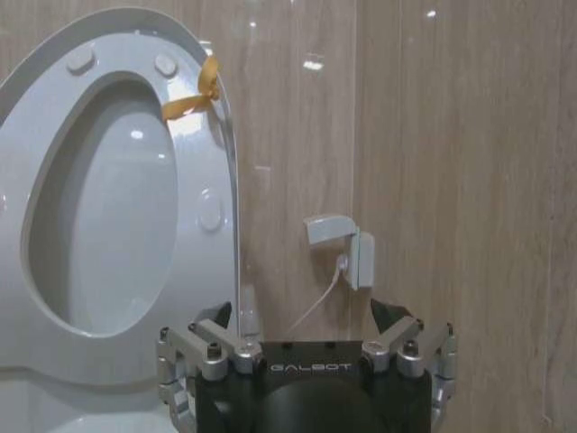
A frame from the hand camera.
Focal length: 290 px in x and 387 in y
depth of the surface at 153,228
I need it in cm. 46.7
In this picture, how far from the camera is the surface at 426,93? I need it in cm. 48.9
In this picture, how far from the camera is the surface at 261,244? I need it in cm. 71.8
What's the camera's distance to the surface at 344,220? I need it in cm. 65.8
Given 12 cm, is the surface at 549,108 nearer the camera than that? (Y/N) N
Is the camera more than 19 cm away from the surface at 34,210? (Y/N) Y
